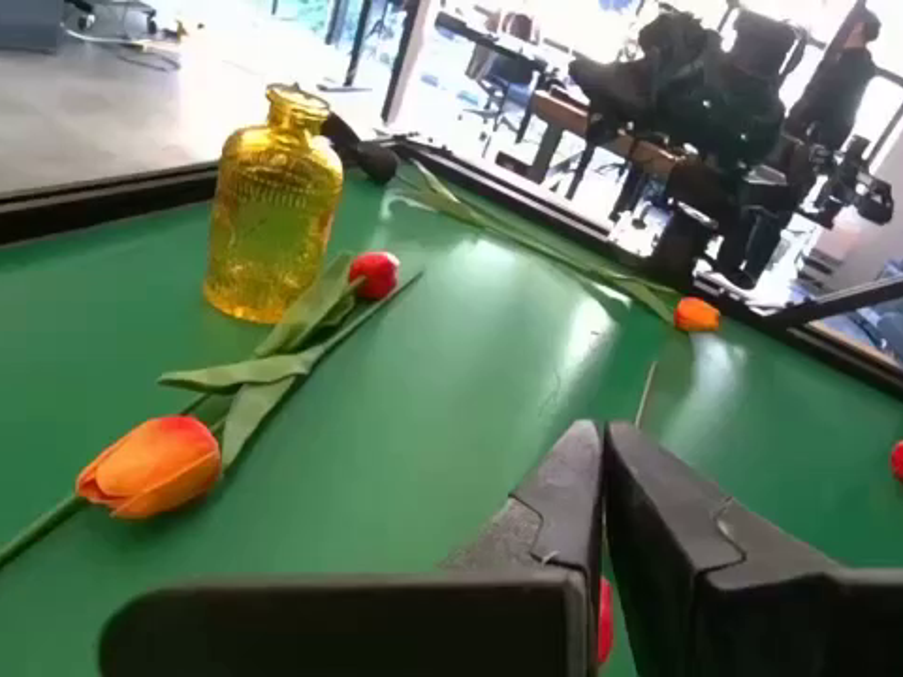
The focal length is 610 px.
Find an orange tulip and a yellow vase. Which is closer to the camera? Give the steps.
Orange tulip: pixel (155, 469), depth ≈ 22.0 cm
Yellow vase: pixel (281, 166), depth ≈ 32.5 cm
Depths: 22.0 < 32.5
Answer: orange tulip
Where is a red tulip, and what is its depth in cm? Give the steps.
Location: (373, 266)
Edges: (348, 276), (396, 276)
Span in pixels = 396 - 348 = 48 px
Actual span ≈ 3.2 cm
Distance = focal length × actual span / span in pixels = 610 × 3.2 / 48 = 40.7 cm
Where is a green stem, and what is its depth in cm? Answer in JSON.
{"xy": [55, 519], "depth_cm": 21.6}
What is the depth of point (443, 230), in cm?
59.9
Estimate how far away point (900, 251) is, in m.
4.85
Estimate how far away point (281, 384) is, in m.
0.31
